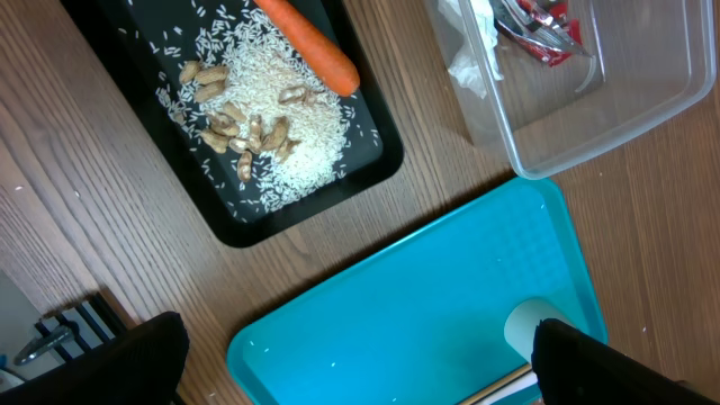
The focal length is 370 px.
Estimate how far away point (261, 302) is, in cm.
39.0
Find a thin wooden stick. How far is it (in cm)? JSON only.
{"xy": [513, 377], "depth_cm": 47.9}
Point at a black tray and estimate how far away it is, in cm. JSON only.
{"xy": [243, 225], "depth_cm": 36.0}
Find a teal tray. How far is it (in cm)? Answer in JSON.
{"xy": [386, 338], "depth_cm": 42.9}
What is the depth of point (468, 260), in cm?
41.7
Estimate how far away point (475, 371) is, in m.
0.467
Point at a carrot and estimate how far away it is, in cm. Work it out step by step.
Location: (335, 71)
Edges: (298, 52), (320, 32)
Apparent span = √((320 - 298)² + (52 - 32)²) = 30 px
True span ≈ 2.4 cm
Depth = focal length · true span / apparent span = 370 · 2.4 / 30 = 29.6 cm
